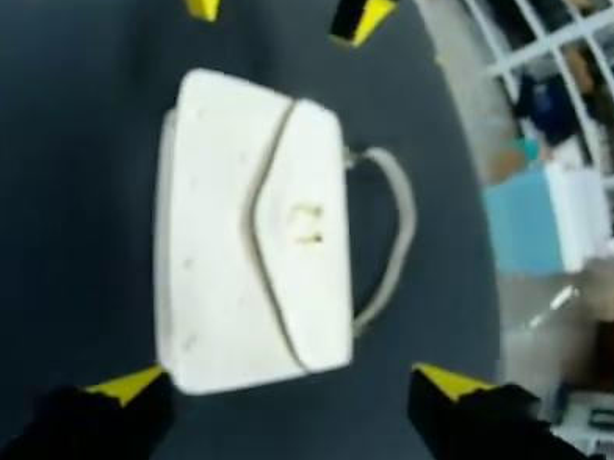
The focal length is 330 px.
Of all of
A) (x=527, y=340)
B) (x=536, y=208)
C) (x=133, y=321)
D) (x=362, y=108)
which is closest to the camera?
(x=133, y=321)

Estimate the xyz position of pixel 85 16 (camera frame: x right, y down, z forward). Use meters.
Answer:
(-0.199, -0.203, 0.209)

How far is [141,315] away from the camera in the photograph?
0.21m

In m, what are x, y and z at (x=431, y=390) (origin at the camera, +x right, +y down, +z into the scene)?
(0.042, 0.052, 0.096)

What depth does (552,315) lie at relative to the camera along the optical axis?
2460 millimetres

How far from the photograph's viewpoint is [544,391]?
2282 millimetres

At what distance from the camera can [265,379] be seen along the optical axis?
0.19m

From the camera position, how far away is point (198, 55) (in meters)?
0.26

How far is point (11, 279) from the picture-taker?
161 mm

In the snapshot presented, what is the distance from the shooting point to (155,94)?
23.8cm

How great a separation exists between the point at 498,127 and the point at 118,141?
2.71 meters

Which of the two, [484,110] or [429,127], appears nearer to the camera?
[429,127]

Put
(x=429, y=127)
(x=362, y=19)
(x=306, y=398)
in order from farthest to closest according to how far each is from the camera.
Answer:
(x=429, y=127), (x=306, y=398), (x=362, y=19)

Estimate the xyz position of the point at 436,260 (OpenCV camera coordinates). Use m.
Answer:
(0.152, 0.034, 0.371)

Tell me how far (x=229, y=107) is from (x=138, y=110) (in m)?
0.09

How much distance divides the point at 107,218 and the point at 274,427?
0.21m

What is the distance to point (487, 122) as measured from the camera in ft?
6.98

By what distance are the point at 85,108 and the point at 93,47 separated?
6.5 centimetres

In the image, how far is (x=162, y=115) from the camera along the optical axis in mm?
238

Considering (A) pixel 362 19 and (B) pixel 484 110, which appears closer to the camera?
(A) pixel 362 19

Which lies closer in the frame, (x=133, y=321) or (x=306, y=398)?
(x=133, y=321)

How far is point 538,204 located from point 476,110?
101.5 cm

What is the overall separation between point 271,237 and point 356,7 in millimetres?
149
